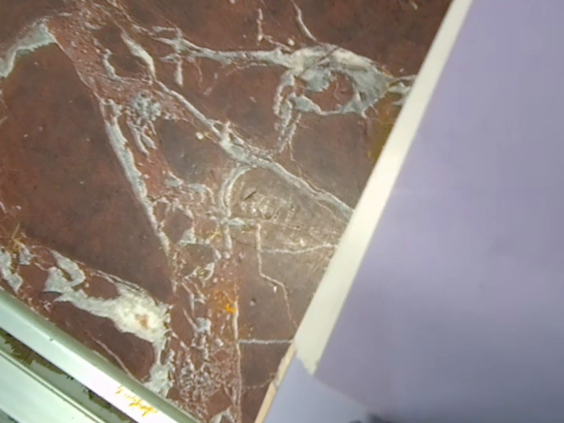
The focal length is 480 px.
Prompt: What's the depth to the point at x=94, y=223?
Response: The point at x=94, y=223 sits about 195 mm away.

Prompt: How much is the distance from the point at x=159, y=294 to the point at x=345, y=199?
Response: Around 79 mm.

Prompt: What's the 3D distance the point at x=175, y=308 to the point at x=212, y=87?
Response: Straight line: 76 mm.

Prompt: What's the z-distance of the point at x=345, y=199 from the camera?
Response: Roughly 157 mm.

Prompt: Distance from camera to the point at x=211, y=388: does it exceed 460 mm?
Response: nope

